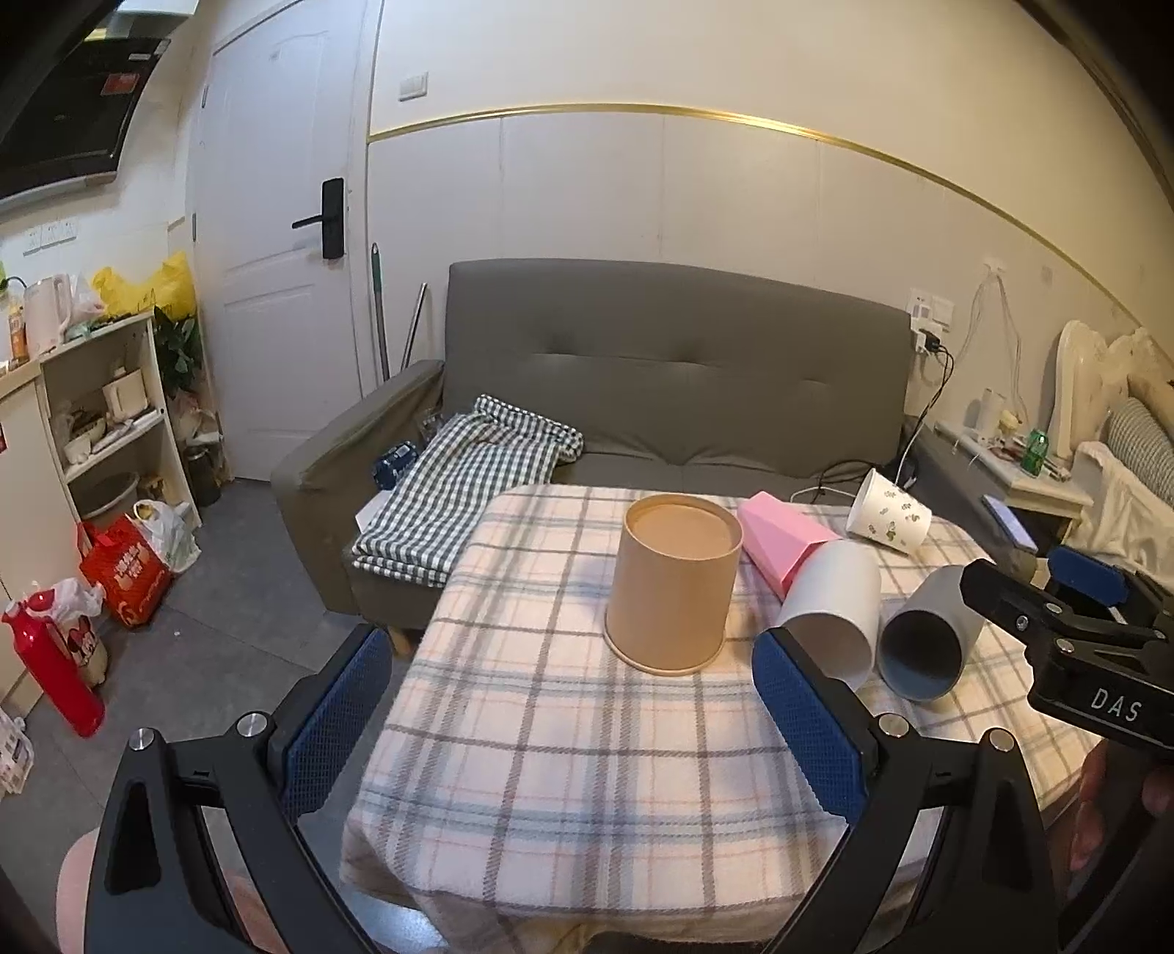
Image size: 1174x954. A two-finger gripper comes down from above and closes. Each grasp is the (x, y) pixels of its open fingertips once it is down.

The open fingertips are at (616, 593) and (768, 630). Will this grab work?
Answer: No

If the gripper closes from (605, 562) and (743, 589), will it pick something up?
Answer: Yes

